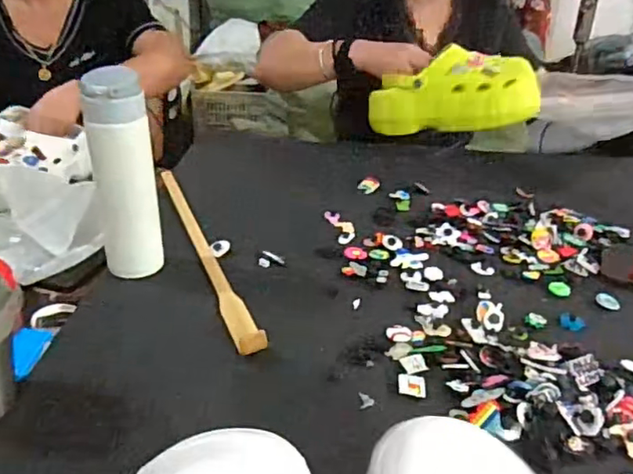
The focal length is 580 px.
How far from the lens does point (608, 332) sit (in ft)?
2.032

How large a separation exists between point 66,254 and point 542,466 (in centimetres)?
57.9

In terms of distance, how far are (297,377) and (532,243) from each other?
40.4 cm

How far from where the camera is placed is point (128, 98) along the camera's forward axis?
593 millimetres

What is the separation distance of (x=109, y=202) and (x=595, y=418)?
0.521m

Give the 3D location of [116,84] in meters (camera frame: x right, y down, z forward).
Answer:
(-0.199, -0.152, 0.578)

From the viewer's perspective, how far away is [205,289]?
2.142 feet

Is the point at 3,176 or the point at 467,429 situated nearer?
the point at 467,429

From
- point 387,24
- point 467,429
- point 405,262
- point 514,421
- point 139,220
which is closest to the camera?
point 467,429

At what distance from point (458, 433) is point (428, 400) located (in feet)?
0.542

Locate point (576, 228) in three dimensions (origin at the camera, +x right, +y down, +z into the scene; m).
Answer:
(0.359, -0.011, 0.804)

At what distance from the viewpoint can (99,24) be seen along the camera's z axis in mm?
1273

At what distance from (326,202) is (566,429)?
493 millimetres

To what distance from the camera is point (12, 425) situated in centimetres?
50.5

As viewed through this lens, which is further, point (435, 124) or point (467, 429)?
point (435, 124)

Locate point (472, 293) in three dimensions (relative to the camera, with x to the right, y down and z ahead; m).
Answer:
(0.181, 0.066, 0.673)

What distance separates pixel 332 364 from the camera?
55.1cm

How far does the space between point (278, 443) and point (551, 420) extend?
11.14 inches

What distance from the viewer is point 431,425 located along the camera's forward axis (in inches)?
14.14

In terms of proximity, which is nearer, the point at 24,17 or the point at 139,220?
the point at 139,220

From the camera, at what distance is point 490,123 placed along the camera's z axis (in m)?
0.851

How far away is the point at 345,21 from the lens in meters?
1.241

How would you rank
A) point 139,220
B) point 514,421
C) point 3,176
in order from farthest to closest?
1. point 3,176
2. point 139,220
3. point 514,421
